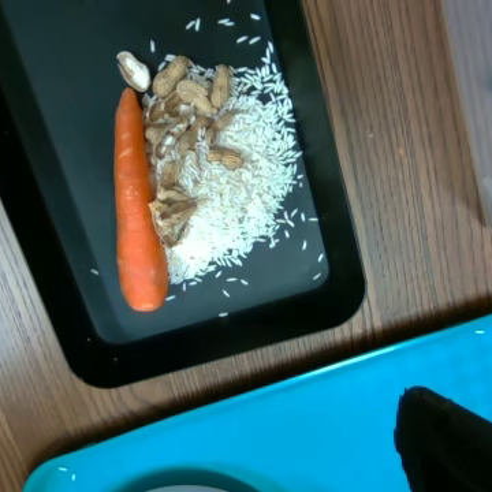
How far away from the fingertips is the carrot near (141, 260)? 17.7 centimetres
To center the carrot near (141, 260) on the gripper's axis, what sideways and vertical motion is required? 2.8 centimetres left / 5.3 centimetres down
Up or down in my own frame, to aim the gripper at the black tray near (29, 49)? up
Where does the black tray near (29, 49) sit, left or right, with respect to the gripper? left
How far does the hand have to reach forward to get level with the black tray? 22.1 centimetres
